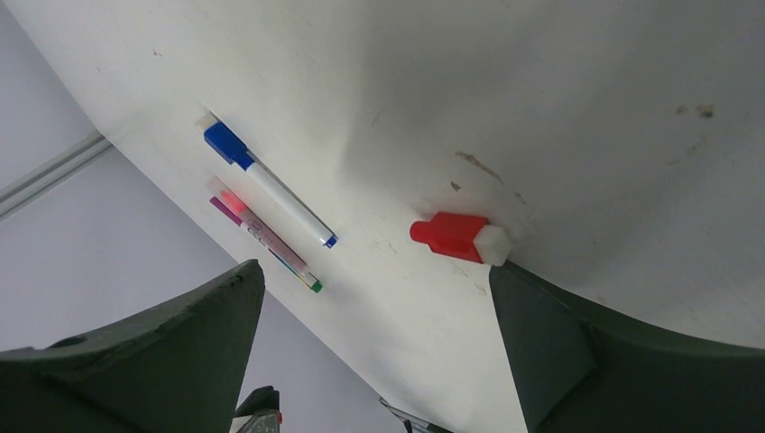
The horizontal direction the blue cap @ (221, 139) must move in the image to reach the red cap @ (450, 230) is right.
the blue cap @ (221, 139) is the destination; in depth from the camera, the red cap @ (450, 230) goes farther
